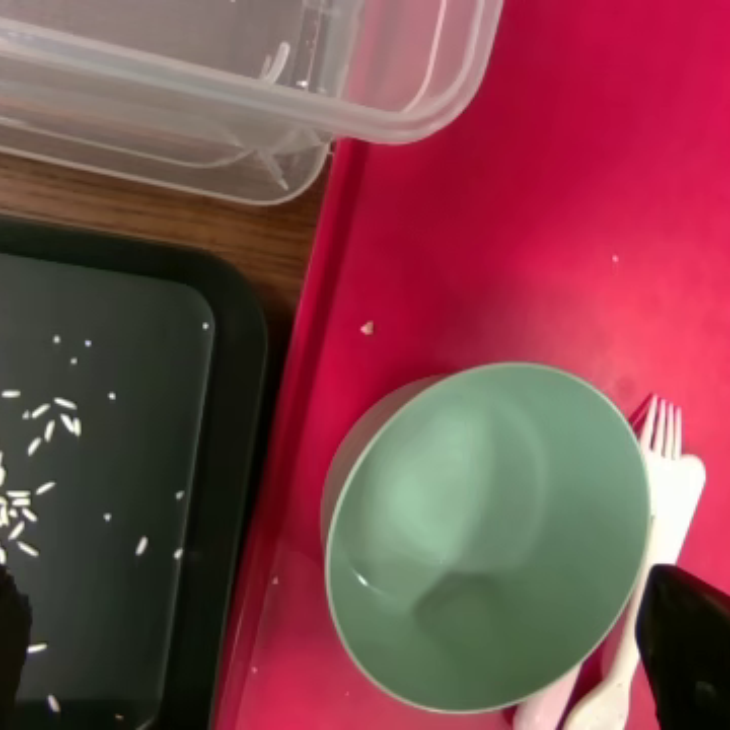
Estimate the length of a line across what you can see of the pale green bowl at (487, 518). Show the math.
True size ≈ 11.7 cm
Edges: (327, 543), (645, 532)
Size in pixels = √((645 - 327)² + (543 - 532)²) = 318 px
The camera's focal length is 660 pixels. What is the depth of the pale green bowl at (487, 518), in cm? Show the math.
Depth = focal length · true size / size in pixels = 660 · 11.7 / 318 = 24.3 cm
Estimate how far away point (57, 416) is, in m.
0.21
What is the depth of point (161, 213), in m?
0.21
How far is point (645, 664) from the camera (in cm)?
9.4
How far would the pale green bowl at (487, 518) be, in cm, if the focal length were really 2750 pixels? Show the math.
Depth = focal length · true size / size in pixels = 2750 · 11.7 / 318 = 101.2 cm
